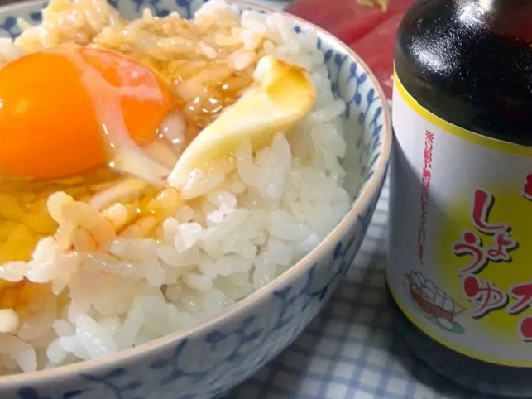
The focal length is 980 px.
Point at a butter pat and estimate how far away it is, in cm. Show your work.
Location: (248, 121)
Endpoints: (170, 184), (306, 73)
Apparent size = √((306 - 170)² + (184 - 73)²) = 176 px
True size ≈ 3.7 cm
Distance from the camera = focal length × true size / apparent size = 980 × 3.7 / 176 = 20.6 cm
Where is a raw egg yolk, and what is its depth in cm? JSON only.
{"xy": [63, 112], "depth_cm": 20.5}
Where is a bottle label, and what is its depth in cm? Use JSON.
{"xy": [519, 237], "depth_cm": 17.9}
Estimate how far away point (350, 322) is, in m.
0.217
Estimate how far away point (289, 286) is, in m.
0.175
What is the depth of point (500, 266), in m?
0.184
